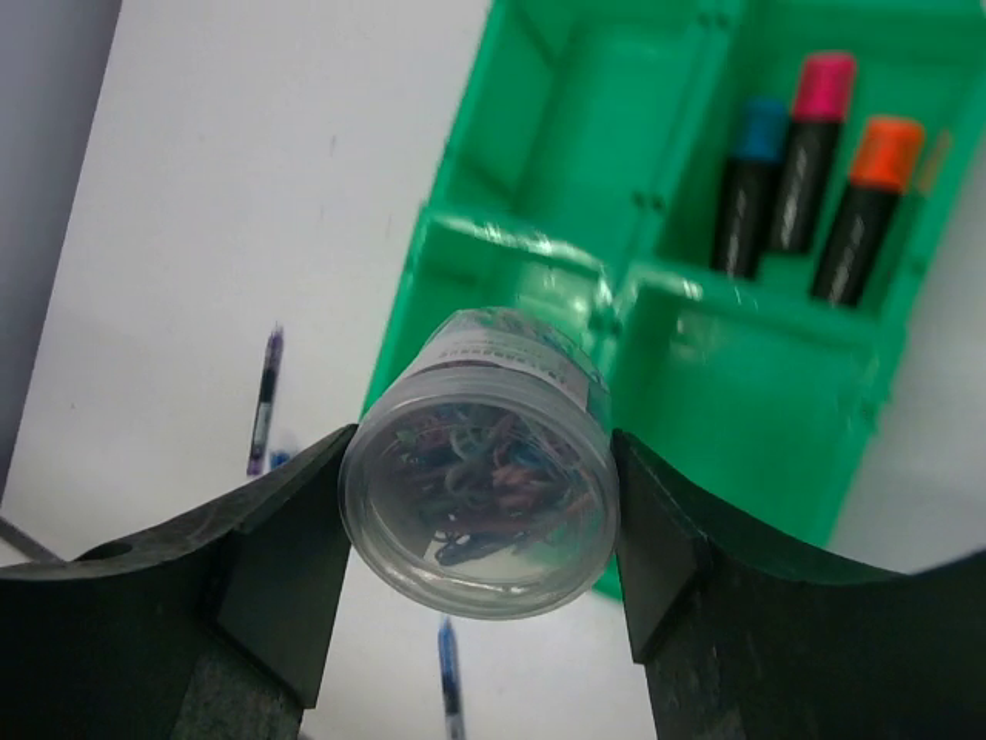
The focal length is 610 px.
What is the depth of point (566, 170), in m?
0.389
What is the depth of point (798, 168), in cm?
32.0
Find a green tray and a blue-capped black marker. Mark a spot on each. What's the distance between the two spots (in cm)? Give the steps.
Green tray: pixel (570, 211), depth ≈ 38.7 cm
Blue-capped black marker: pixel (747, 191), depth ≈ 32.9 cm
Offset in the image plane ≈ 9.1 cm
Depth offset = 38.7 − 32.9 = 5.8 cm
Total distance = √(offset in the image plane² + depth offset²) = √(9.1² + 5.8²) = 10.8 cm
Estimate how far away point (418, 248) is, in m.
0.331
